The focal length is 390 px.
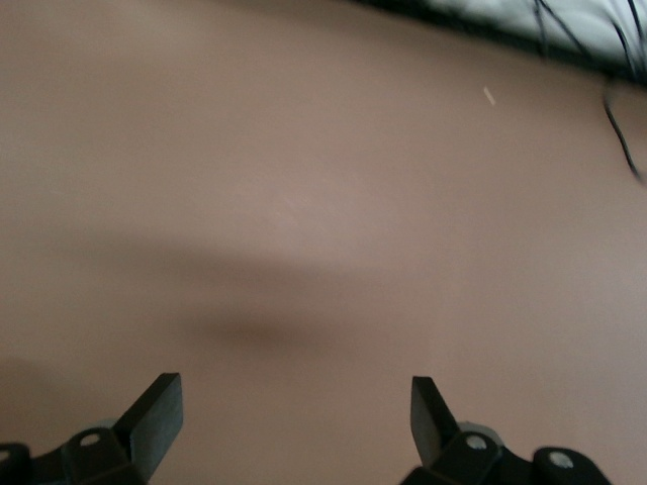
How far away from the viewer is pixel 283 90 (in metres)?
0.42

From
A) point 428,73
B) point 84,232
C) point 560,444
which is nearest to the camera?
point 84,232

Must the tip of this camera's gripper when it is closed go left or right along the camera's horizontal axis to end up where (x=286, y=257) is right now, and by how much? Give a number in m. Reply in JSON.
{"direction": "left", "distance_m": 0.033}

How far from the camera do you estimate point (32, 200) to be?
39.5 cm

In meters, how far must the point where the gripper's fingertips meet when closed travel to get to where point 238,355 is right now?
0.29

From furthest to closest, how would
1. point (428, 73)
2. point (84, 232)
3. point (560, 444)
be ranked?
point (560, 444), point (428, 73), point (84, 232)

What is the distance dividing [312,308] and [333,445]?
0.529 ft

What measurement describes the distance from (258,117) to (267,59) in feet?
0.21

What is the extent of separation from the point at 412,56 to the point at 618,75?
0.845ft

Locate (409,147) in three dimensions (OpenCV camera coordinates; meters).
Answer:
(0.095, -0.110, 0.442)

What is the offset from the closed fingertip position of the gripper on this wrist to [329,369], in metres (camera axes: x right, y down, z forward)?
(0.014, 0.082, 0.279)

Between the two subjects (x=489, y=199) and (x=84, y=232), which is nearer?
(x=84, y=232)

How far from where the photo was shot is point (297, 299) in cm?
43.5

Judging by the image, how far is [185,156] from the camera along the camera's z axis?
0.41m

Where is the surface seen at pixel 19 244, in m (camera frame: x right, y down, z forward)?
(-0.312, 0.000, 0.395)

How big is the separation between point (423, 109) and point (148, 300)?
36.8 cm

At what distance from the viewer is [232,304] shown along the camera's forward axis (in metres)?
0.43

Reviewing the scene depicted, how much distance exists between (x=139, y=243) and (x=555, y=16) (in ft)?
1.76

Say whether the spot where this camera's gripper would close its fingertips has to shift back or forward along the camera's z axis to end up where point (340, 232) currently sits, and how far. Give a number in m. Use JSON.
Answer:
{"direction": "forward", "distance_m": 0.273}

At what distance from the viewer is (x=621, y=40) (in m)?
0.47

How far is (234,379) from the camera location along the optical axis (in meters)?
0.43

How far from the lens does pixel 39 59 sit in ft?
1.28

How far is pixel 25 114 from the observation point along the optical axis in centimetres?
39.0

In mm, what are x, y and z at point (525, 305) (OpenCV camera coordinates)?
(240, 74, 468)

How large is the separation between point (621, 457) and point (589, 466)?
551mm

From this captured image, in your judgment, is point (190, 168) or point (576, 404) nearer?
point (190, 168)

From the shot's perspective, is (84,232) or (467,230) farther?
(467,230)
